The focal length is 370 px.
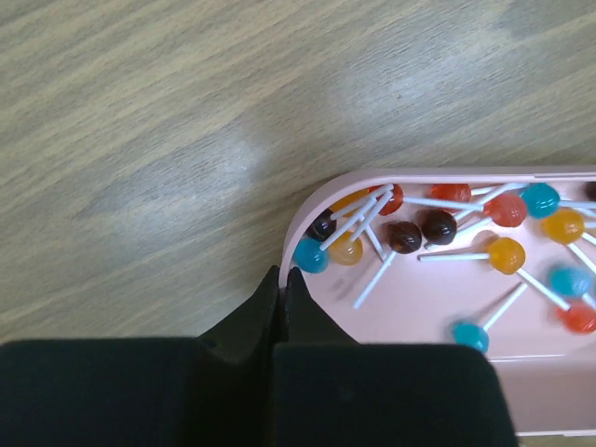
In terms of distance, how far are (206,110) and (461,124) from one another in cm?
10.7

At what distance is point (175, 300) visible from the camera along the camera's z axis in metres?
0.17

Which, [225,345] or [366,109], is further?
[366,109]

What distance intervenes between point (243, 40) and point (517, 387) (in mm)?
196

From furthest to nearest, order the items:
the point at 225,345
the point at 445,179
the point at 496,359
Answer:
the point at 496,359, the point at 445,179, the point at 225,345

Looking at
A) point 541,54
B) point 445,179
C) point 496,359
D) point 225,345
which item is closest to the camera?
point 225,345

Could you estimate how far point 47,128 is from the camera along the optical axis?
0.483 ft

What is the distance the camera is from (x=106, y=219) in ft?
0.52

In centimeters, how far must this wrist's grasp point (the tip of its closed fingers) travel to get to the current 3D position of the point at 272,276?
1.9

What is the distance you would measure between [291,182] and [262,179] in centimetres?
1.3

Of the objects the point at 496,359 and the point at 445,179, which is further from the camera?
the point at 496,359

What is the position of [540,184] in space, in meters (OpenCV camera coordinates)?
(0.098, -0.018, 0.148)

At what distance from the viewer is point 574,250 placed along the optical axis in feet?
0.53

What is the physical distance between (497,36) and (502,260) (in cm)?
9.2

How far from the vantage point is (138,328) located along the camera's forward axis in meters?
0.17

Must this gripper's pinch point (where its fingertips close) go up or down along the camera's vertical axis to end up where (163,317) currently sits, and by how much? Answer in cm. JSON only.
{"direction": "down", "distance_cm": 2.3}

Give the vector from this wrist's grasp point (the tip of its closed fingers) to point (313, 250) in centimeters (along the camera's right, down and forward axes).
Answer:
(1.2, -1.0, 0.1)

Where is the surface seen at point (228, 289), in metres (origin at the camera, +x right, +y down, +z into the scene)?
(-0.033, 0.028, 0.167)

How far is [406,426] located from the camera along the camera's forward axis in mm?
30

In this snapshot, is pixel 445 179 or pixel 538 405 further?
pixel 538 405

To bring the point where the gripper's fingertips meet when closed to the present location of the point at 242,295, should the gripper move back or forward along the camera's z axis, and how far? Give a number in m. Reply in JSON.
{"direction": "forward", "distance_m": 0.019}

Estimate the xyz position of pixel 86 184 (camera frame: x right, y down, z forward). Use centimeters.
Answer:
(-9.1, -1.8, 15.3)

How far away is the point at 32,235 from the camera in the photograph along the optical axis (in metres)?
0.16

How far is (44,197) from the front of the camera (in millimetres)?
154

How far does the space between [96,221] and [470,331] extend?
0.17 metres

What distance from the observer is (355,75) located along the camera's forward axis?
0.15m

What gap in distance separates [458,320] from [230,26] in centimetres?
16.2
